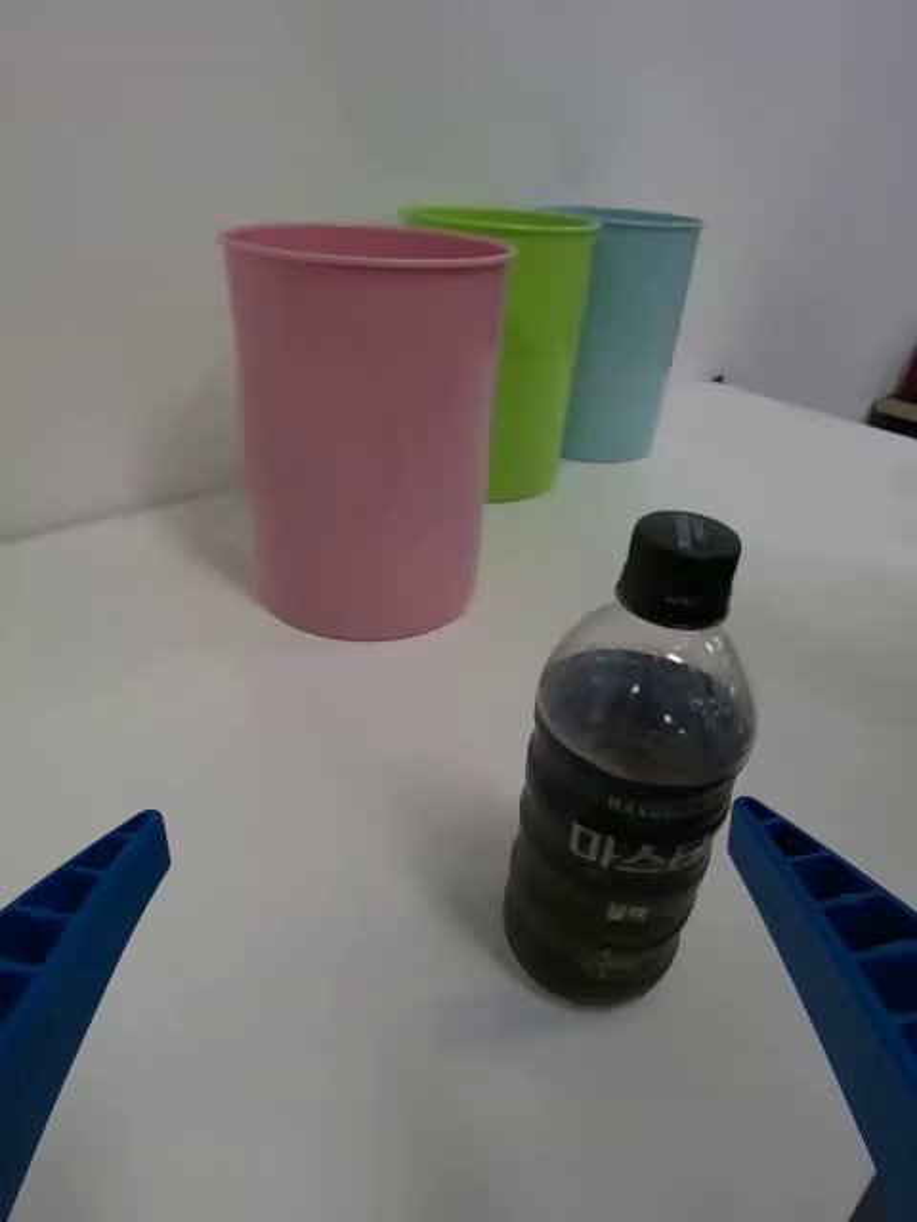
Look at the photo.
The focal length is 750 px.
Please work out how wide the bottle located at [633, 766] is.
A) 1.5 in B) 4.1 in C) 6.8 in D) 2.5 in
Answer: D
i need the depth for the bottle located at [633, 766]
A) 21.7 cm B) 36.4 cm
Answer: A
